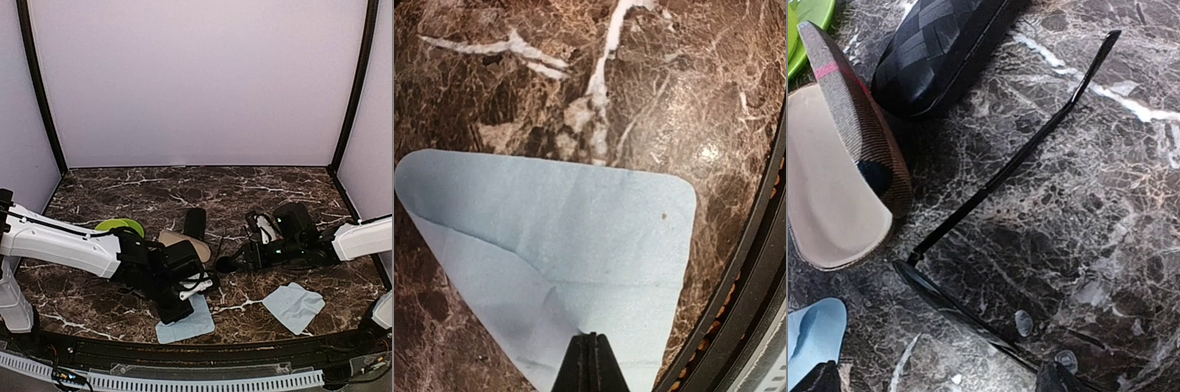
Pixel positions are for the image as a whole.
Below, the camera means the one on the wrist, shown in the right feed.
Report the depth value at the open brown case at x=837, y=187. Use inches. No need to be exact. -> Roughly 8 inches from the viewpoint.
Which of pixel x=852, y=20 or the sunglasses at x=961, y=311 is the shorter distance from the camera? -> That's the sunglasses at x=961, y=311.
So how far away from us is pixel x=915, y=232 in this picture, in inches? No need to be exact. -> Approximately 7 inches.
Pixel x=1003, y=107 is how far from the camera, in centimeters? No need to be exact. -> It's roughly 18 centimeters from the lens.
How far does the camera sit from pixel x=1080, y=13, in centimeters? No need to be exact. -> Approximately 17 centimeters.
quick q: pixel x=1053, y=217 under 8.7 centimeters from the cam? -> No
